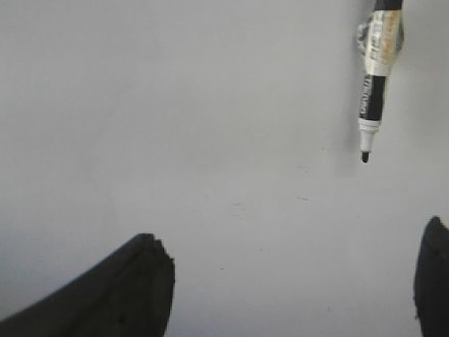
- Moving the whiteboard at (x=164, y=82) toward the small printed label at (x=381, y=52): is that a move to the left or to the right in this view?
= right
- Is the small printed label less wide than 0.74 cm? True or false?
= false
